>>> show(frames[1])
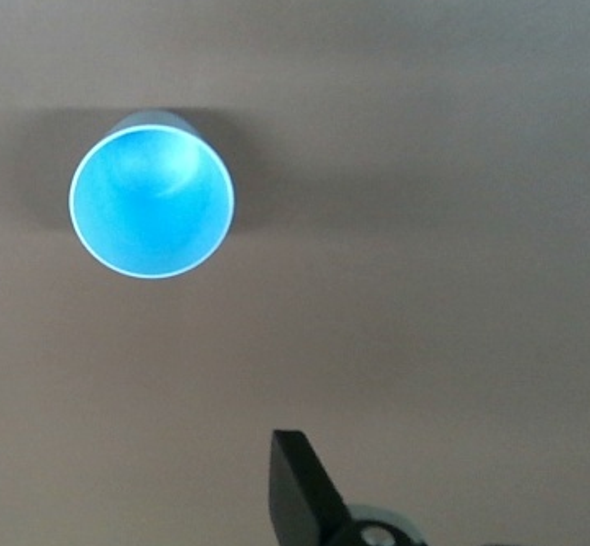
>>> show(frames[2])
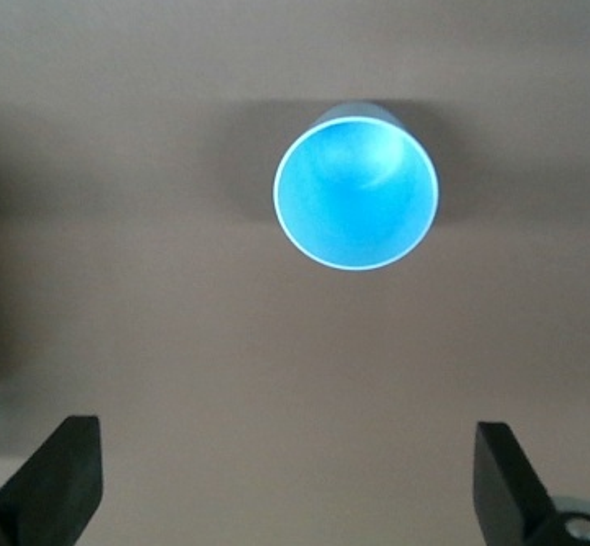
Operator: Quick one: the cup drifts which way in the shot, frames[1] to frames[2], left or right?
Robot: right
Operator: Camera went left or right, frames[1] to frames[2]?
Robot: left
